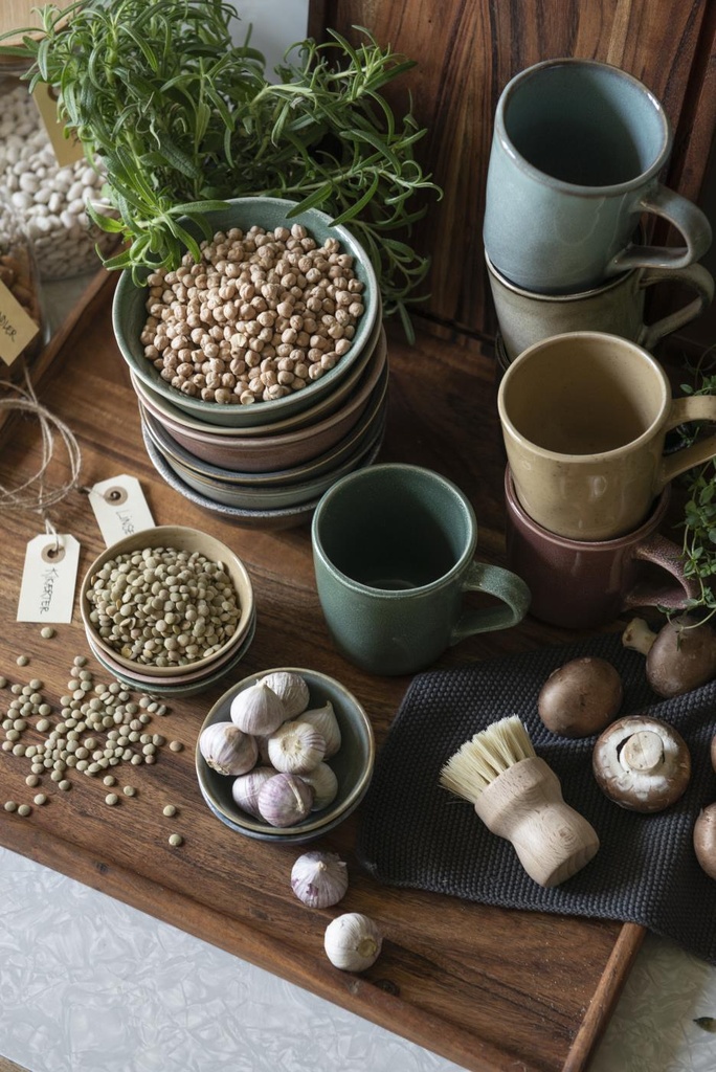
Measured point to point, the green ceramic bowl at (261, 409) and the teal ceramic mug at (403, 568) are 13.4 centimeters apart.
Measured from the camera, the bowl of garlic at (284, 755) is 89.3 centimeters away.
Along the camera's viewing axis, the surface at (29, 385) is 106.0 centimeters out.
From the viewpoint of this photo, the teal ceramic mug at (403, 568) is 100.6 centimeters away.
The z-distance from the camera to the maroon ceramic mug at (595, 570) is 93.4 centimeters.
